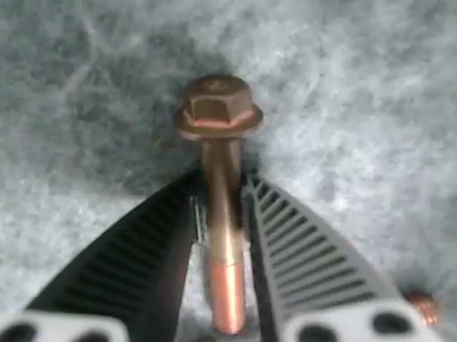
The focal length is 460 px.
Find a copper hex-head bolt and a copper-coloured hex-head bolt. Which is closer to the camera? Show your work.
Copper hex-head bolt: pixel (218, 112), depth ≈ 10.2 cm
Copper-coloured hex-head bolt: pixel (424, 303), depth ≈ 12.8 cm
Compare the depths: 10.2 < 12.8
Answer: copper hex-head bolt
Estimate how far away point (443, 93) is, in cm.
10.8
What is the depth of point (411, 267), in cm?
12.6
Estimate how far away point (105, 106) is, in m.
0.109
